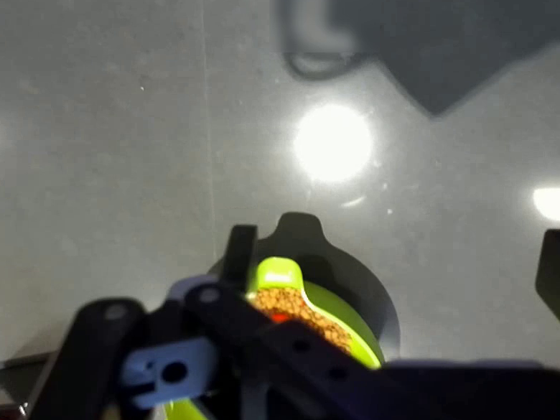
- closer to viewer pixel (519, 227) vs pixel (62, 208): pixel (519, 227)
- spatial distance pixel (298, 59) to pixel (416, 137) (centimetres): 11
- distance from camera to pixel (310, 186) (centimetres): 44
- pixel (298, 59) z-depth (centimetres): 41
- camera depth of pixel (253, 200) (centimetres): 45
- sensor-to-pixel (416, 137) distance (centimetres): 41
- spatial distance pixel (253, 200) to pixel (310, 186) (centimetres): 5
- estimated 3D distance, pixel (519, 227) to pixel (337, 327) (centimetres): 17
